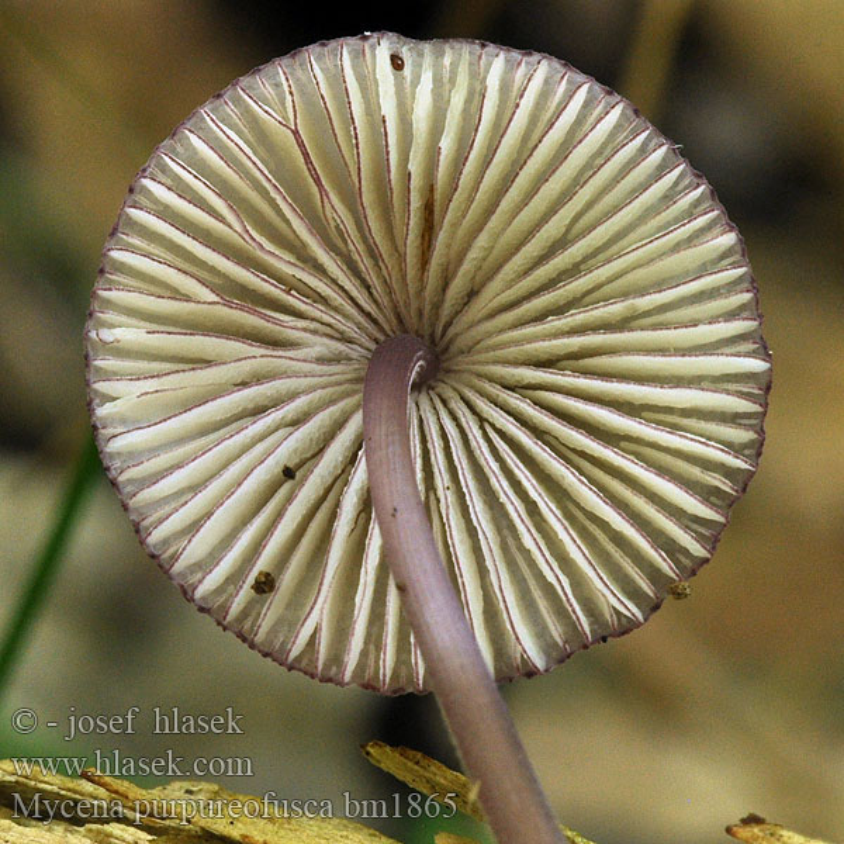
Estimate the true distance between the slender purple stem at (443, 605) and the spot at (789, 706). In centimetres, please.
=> The Euclidean distance from the slender purple stem at (443, 605) to the spot at (789, 706) measures 1.9 cm.
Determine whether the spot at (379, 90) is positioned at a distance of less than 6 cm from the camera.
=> yep
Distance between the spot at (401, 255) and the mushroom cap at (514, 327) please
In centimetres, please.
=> The 3D distance between the spot at (401, 255) and the mushroom cap at (514, 327) comes to 0.4 cm.
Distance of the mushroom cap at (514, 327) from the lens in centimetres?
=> The mushroom cap at (514, 327) is at a depth of 3.9 cm.
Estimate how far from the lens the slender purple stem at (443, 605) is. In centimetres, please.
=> Along the camera's viewing axis, the slender purple stem at (443, 605) is 3.4 cm out.
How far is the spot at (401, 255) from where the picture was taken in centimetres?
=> Judging by eye, the spot at (401, 255) is 3.7 cm from the camera.
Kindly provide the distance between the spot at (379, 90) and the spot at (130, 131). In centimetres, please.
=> A string stretched from the spot at (379, 90) to the spot at (130, 131) would measure 1.8 cm.
